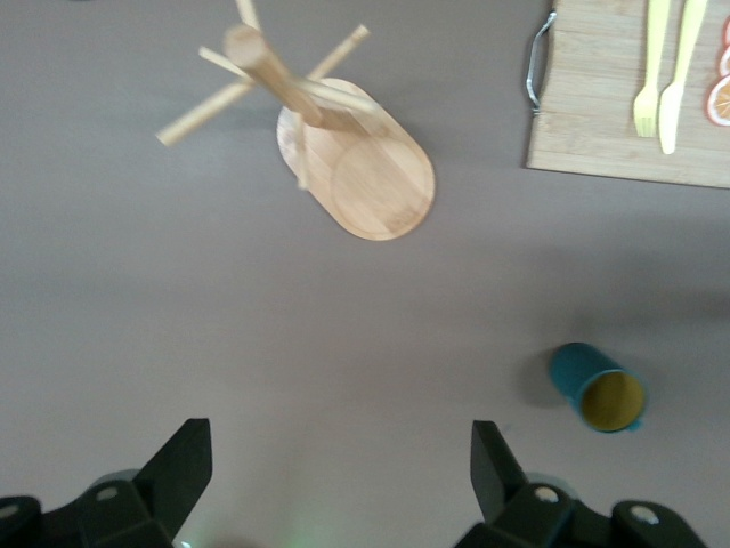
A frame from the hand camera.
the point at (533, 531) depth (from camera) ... 9.1 centimeters
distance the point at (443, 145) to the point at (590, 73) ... 18.6 centimeters
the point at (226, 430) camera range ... 63.5 centimeters
